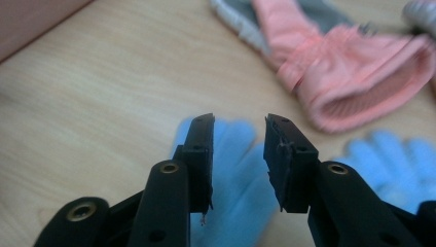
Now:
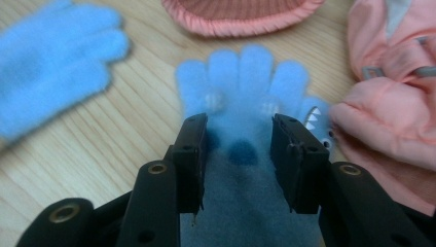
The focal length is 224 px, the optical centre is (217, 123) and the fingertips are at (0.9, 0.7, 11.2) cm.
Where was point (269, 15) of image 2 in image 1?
[384, 101]
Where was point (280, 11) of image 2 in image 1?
[391, 95]
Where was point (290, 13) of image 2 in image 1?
[399, 94]
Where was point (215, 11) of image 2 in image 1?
[346, 111]
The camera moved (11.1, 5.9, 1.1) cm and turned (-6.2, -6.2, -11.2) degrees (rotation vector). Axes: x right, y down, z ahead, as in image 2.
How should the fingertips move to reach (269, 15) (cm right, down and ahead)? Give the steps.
Match in image 1: (384, 101)
Lens distortion: small
Without the rotation = (384, 101) rotated by (6.2, 6.2, 11.2) degrees = (431, 112)
Shift in x = 431 - 269 = 162 px
Pixels from centre = 431 - 217 = 214 px
Depth = (focal length · move right - pixels from centre · move ahead) / shift = (224 · 11.1 - 214 · 1.1) / 162 = (2486.4 - 235.4) / 162 = 2251 / 162 = 13.9 cm
Right of the camera = (x - centre x) · depth / focal length = (269 - 217) · 13.9 / 224 = 3.2 cm
Down from the camera = (y - centre y) · depth / focal length = (15 - 123) · 13.9 / 224 = -6.7 cm
From the fingertips = (right, down, depth) - fingertips = (3.2, -6.7, 13.9) - (0.9, 0.7, 11.2) = (2.3, -7.4, 2.7) cm
Between the fingers? no
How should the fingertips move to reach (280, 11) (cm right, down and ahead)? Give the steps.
Match in image 1: (391, 95)
Lens distortion: small
Without the rotation = (391, 95) rotated by (6.2, 6.2, 11.2) degrees = (441, 107)
Shift in x = 441 - 280 = 161 px
Pixels from centre = 441 - 217 = 224 px
Depth = (focal length · move right - pixels from centre · move ahead) / shift = (224 · 11.1 - 224 · 1.1) / 161 = (2486.4 - 246.4) / 161 = 2240 / 161 = 13.9 cm
Right of the camera = (x - centre x) · depth / focal length = (280 - 217) · 13.9 / 224 = 3.9 cm
Down from the camera = (y - centre y) · depth / focal length = (11 - 123) · 13.9 / 224 = -7.0 cm
From the fingertips = (right, down, depth) - fingertips = (3.9, -7.0, 13.9) - (0.9, 0.7, 11.2) = (3.0, -7.7, 2.7) cm
Between the fingers? no
